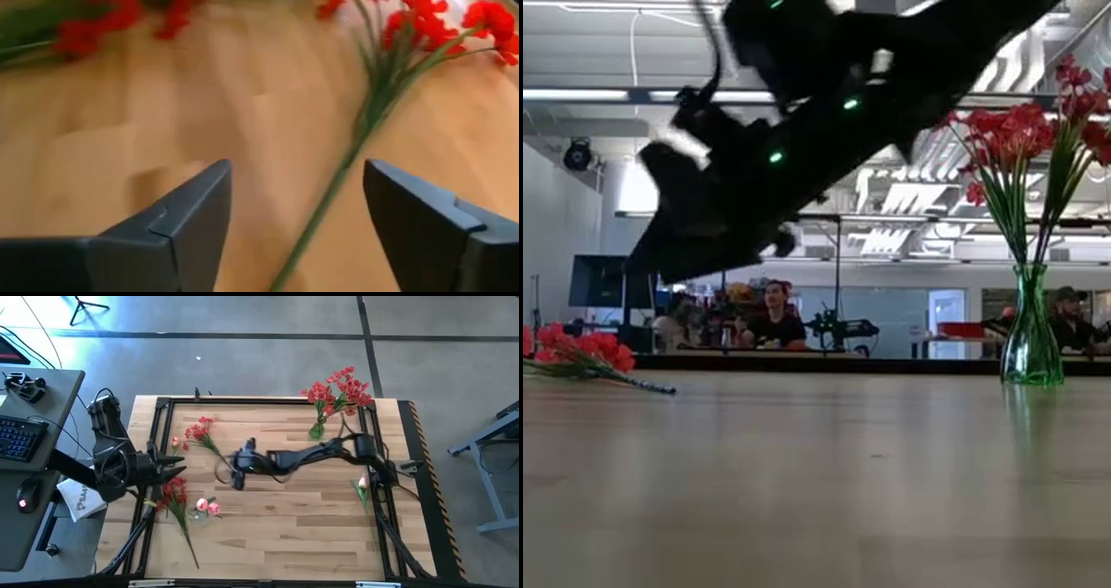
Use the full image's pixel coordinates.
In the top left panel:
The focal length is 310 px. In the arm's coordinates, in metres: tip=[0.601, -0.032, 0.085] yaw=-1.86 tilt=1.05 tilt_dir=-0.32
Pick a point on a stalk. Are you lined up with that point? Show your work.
Stalk: at (340, 181)
Going straight down, the gripper lands at: (283, 244)
Gap right in the picture ≈ 0.036 m
Gap up in the picture ≈ 0.040 m
Picture right, in the arm's axes = (cos(yaw), sin(yaw)) = (cos(-1.86), sin(-1.86)) = (-0.285, -0.958)
Picture up, in the arm's axes = (-sin(yaw), cos(yaw)) = (0.958, -0.285)
Move = gap right × picture right + gap up × picture up = 0.036 × (-0.285, -0.958) + 0.040 × (0.958, -0.285) = (0.028, -0.046) m
New position = tip + move = (0.601, -0.032) + (0.028, -0.046) = (0.629, -0.078) m
Distance to move = √(0.028² + (-0.046)²) = 0.054 m
Lined up (within 0.02 m)? 0.054 ≥ 0.02, so no
